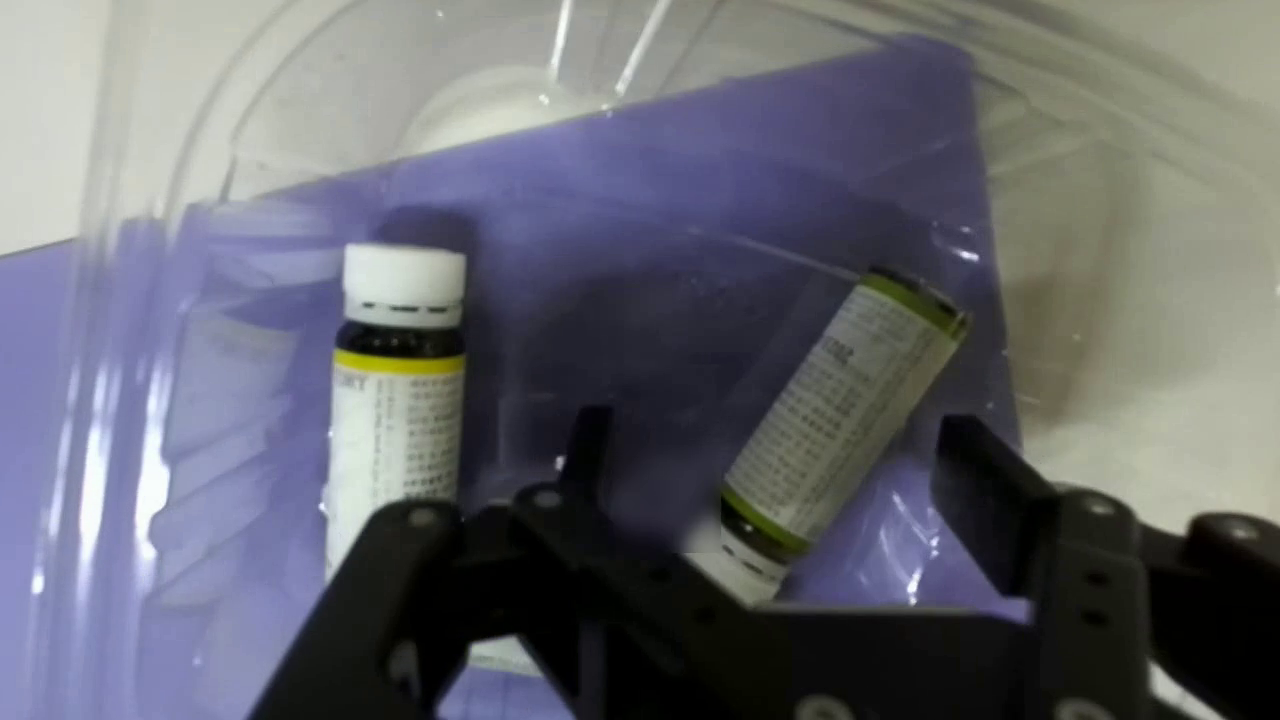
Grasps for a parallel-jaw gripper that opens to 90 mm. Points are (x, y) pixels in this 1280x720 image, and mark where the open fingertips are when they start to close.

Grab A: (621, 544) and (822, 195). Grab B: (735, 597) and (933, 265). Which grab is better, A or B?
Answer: B

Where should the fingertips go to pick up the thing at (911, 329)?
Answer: [[735, 379], [892, 473]]

